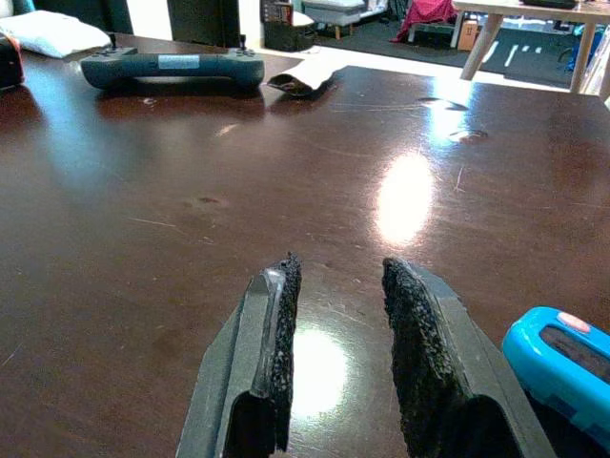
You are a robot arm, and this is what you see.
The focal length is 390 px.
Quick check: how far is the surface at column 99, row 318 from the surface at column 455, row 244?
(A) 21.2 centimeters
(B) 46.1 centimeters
A
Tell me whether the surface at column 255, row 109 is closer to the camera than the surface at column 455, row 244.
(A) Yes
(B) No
B
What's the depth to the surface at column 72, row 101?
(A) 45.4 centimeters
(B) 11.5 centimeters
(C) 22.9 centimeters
A
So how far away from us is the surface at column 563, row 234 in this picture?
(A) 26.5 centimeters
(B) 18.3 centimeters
A
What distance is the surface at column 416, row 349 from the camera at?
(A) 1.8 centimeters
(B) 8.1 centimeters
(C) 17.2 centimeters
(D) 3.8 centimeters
B
